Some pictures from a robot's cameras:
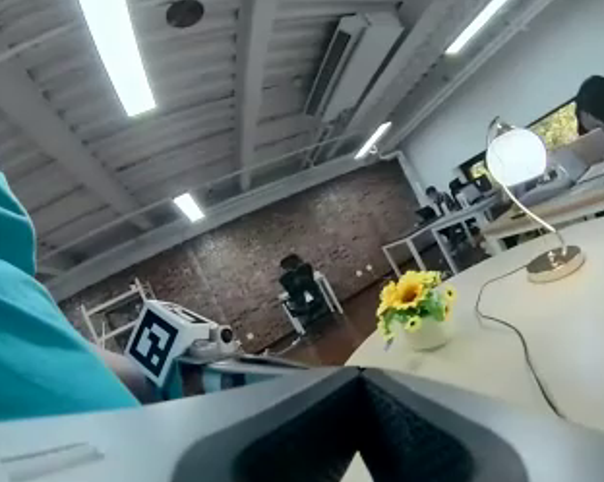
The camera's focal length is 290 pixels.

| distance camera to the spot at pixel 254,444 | 0.2 feet |
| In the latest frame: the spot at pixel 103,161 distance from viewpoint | 10.5 feet |
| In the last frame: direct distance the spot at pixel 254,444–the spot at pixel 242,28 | 9.9 feet |
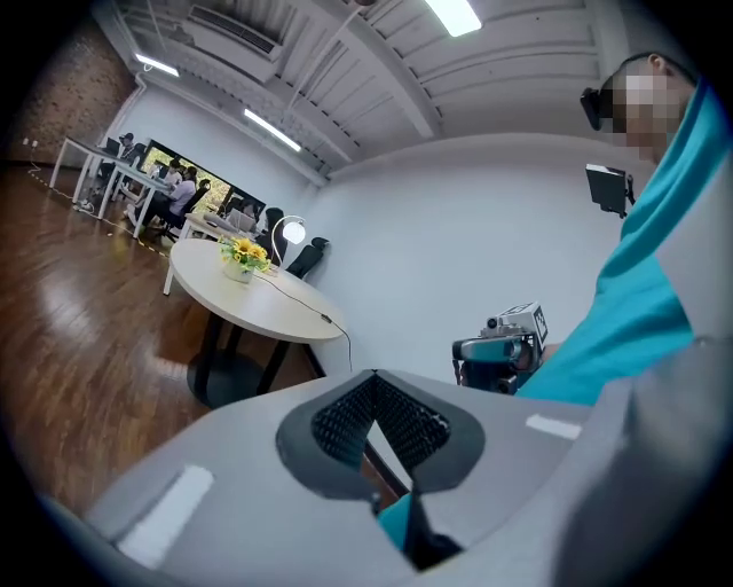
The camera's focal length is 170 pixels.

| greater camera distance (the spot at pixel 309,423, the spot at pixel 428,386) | the spot at pixel 428,386 |
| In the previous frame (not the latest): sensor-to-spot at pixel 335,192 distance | 17.6 feet |
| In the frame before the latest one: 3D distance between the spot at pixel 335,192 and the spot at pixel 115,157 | 11.7 feet |
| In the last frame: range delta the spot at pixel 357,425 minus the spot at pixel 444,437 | 0.1 feet |
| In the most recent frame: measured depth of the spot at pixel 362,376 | 0.3 feet |
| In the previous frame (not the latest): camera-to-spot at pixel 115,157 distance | 10.6 feet |
